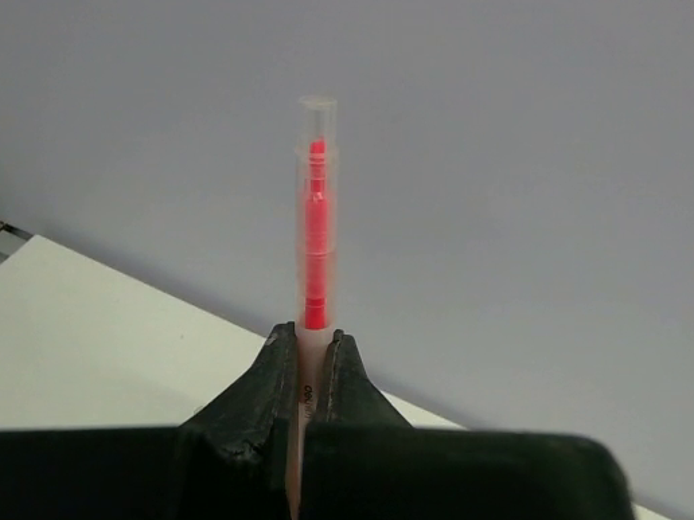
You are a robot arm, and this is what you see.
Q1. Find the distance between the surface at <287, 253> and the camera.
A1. ~38.7 cm

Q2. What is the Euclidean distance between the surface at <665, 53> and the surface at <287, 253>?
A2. ~25.4 cm

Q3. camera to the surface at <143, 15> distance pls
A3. ~30.9 cm

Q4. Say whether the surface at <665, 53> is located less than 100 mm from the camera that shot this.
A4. no

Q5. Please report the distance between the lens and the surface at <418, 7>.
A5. ~28.0 cm

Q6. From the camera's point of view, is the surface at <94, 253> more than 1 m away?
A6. no

